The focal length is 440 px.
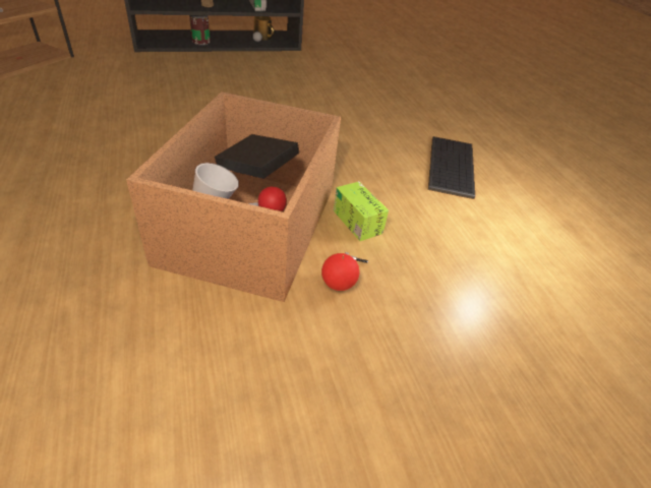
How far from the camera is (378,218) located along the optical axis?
102.0 centimetres

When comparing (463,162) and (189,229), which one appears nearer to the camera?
(189,229)

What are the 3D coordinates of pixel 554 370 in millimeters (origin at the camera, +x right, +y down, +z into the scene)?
(434, 239, 827)

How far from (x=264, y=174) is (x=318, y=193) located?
145mm

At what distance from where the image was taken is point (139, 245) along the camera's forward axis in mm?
963

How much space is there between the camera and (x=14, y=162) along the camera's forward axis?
114.0 centimetres

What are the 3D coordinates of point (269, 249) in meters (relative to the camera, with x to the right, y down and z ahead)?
(-0.103, 0.010, 0.797)

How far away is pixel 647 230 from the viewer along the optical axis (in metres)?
1.19

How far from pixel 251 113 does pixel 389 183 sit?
16.66 inches

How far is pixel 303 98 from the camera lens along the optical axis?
1583 mm

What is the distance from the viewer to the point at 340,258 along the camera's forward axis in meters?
0.89

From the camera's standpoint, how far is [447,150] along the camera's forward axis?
4.505 feet

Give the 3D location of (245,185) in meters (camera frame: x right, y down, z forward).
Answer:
(-0.211, -0.155, 1.157)

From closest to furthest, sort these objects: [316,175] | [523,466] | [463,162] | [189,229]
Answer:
[523,466]
[189,229]
[316,175]
[463,162]

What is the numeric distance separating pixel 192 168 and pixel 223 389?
1.641 ft

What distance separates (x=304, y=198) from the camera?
0.83 m

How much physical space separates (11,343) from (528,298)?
1.01m

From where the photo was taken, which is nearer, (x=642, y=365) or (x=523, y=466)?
(x=523, y=466)

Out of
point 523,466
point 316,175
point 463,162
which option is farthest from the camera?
point 463,162

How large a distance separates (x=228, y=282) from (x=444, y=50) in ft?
5.81

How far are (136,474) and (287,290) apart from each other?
400mm

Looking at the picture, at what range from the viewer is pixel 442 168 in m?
1.29

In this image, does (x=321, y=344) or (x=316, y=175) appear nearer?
(x=321, y=344)
